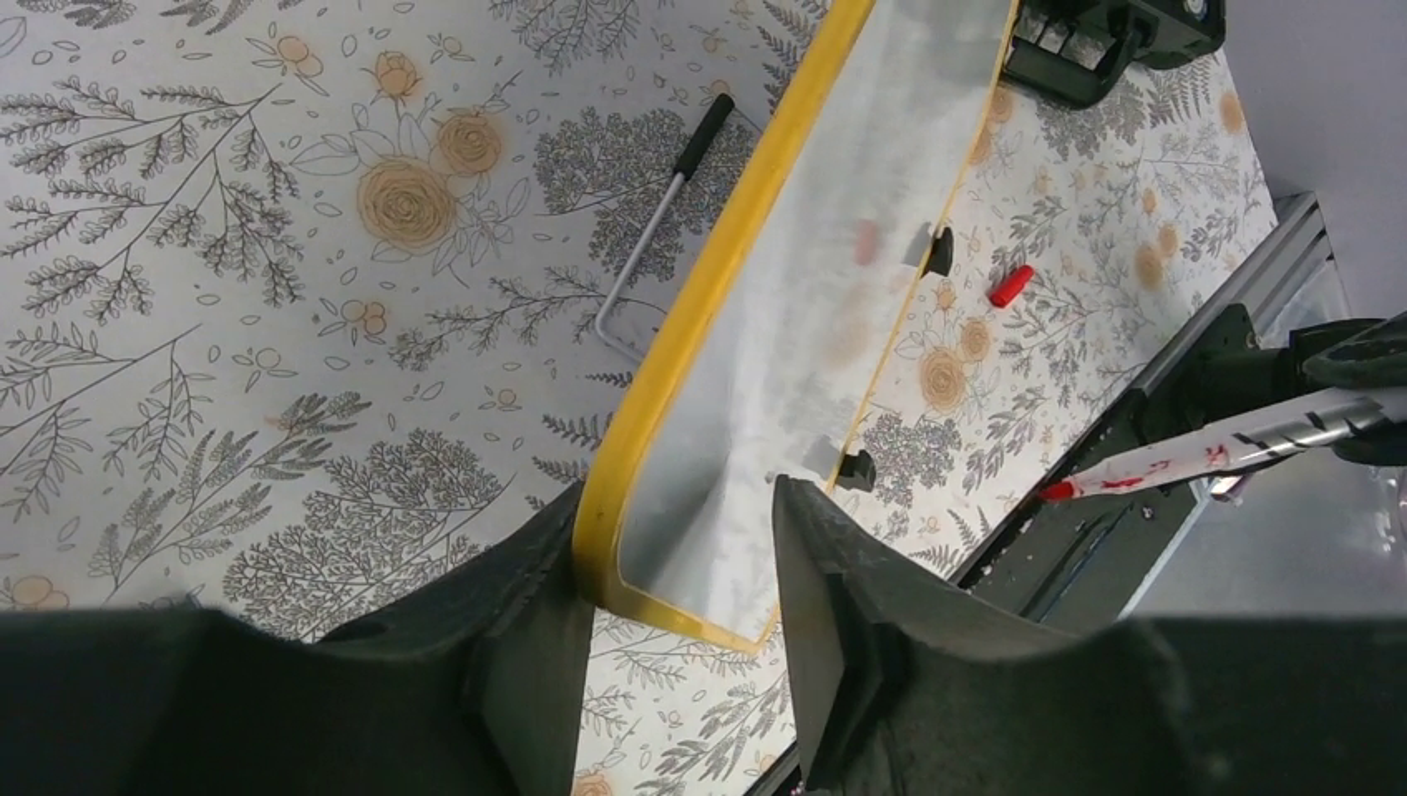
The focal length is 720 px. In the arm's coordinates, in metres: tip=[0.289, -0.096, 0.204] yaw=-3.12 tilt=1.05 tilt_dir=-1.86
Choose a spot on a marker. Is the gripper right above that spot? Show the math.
Marker: pixel (1258, 438)
Going straight down, the gripper lands at: (696, 495)
Error right in the picture ≈ 0.093 m
Error up in the picture ≈ 0.012 m
Picture right, in the arm's axes = (cos(yaw), sin(yaw)) = (cos(-3.12), sin(-3.12)) = (-1.000, -0.022)
Picture up, in the arm's axes = (-sin(yaw), cos(yaw)) = (0.022, -1.000)
Move = error right · picture right + error up · picture up = 0.093 · (-1.000, -0.022) + 0.012 · (0.022, -1.000) = (-0.093, -0.014) m
Goal = tip + move = (0.289, -0.096) + (-0.093, -0.014) = (0.196, -0.110) m
Length of the move = √((-0.093)² + (-0.014)²) = 0.094 m
Lined up (within 0.02 m)? 0.094 ≥ 0.02, so no
